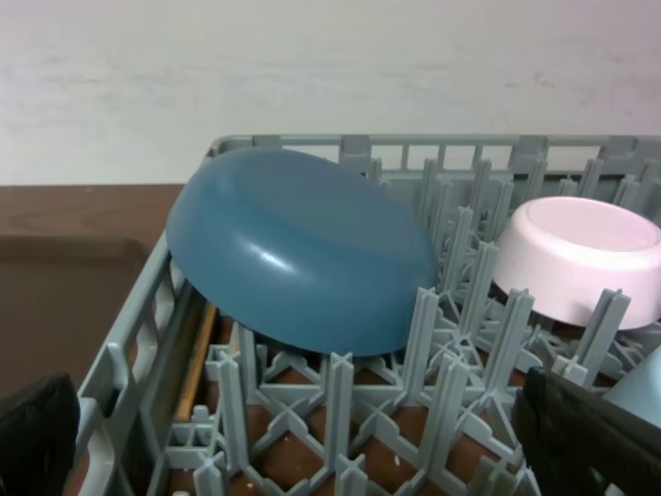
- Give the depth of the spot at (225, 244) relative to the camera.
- It's 10.0 in away.
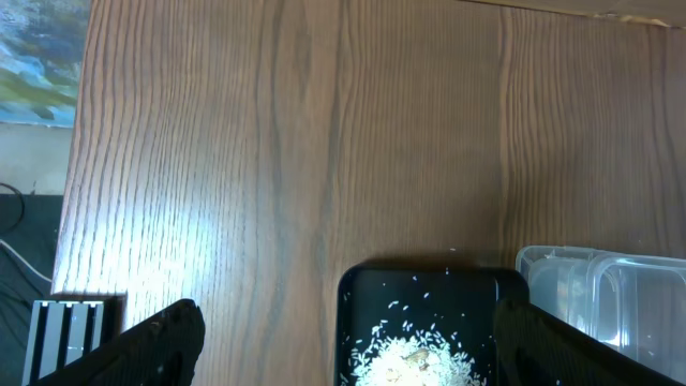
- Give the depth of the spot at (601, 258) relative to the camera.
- It's 11.6 in away.
